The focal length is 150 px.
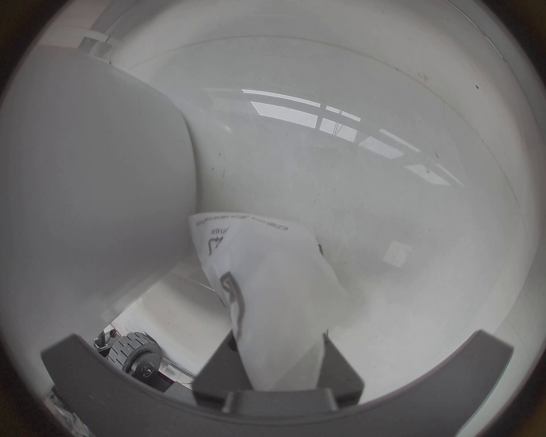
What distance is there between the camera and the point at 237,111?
0.081m

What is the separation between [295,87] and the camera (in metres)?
0.072

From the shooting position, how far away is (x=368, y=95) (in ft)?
0.215

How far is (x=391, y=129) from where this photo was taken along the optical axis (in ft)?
0.218
